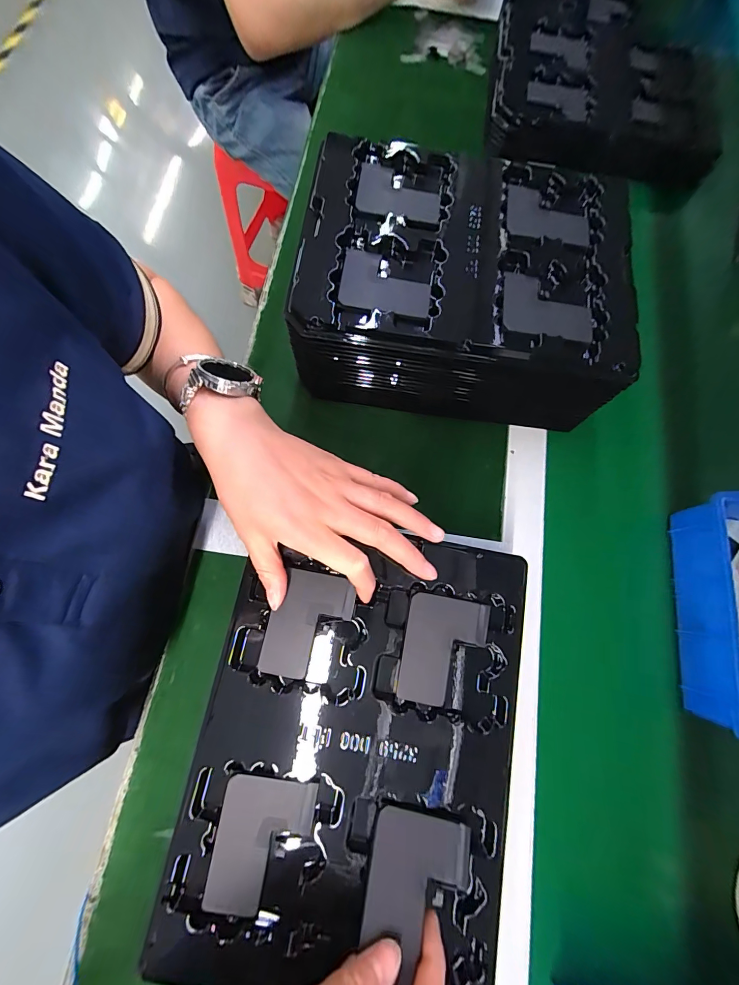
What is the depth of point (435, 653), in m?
0.278
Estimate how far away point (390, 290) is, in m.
0.315
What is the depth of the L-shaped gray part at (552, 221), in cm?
35.0
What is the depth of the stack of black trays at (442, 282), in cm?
37.6
